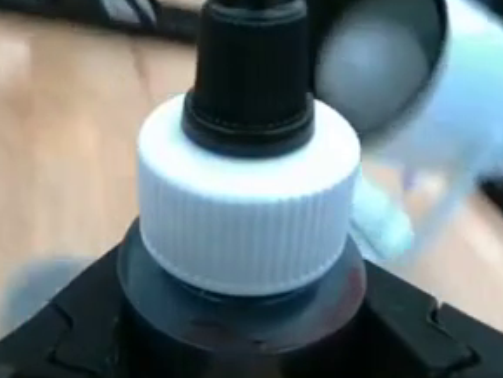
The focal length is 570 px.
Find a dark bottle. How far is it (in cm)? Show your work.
Position in the image: (242, 267)
Opposite edges: (140, 184), (352, 184)
Size in pixels = 352 - 140 = 212 px
Real size ≈ 2.7 cm
Depth = focal length · real size / size in pixels = 570 · 2.7 / 212 = 7.3 cm
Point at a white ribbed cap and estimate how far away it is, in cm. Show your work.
Position in the image: (242, 216)
Opposite edges: (139, 193), (350, 201)
Size in pixels = √((350 - 139)² + (201 - 193)²) = 211 px
Real size ≈ 2.7 cm
Depth = focal length · real size / size in pixels = 570 · 2.7 / 211 = 7.3 cm
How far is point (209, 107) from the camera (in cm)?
7.0
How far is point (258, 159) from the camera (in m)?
0.069
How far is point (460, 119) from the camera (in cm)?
28.2
